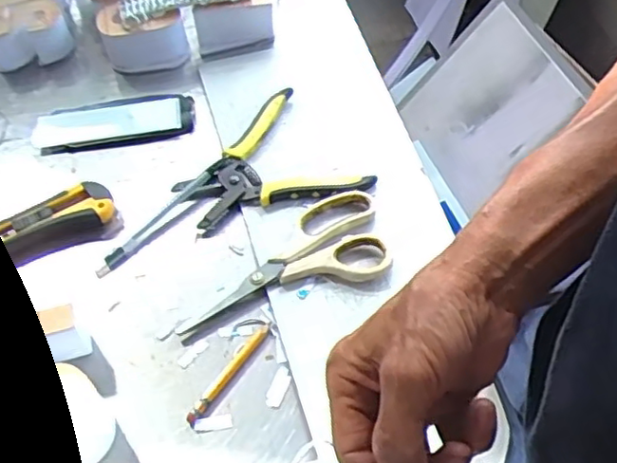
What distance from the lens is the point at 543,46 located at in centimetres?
135.2

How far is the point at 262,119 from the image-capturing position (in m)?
0.60

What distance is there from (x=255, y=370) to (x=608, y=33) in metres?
1.20

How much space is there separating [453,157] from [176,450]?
1182 millimetres

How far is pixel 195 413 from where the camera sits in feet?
1.44

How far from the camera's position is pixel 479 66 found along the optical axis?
1.50 m

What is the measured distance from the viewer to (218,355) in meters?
0.47

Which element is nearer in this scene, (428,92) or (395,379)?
(395,379)

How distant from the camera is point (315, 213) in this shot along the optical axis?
537mm

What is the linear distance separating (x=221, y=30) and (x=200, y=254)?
273 millimetres

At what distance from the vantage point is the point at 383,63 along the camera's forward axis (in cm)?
179.5

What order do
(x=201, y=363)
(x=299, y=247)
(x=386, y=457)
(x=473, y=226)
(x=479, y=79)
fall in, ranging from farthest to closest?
(x=479, y=79) → (x=299, y=247) → (x=201, y=363) → (x=473, y=226) → (x=386, y=457)

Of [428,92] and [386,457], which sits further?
[428,92]

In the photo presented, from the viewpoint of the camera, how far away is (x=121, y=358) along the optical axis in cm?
47.3

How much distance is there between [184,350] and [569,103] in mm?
1075

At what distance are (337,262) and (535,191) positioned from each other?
0.21 m

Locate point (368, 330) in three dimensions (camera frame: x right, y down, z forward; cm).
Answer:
(3.0, 5.0, 31.8)

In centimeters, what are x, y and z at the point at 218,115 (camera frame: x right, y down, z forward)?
(-8.8, -11.4, 62.1)

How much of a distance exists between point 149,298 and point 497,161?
1.07 meters

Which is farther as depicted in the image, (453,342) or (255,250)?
(255,250)

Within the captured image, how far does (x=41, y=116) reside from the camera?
620 mm

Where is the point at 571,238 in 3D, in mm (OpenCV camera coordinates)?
(134, 4, 323)

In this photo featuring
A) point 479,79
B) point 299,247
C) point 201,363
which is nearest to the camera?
point 201,363
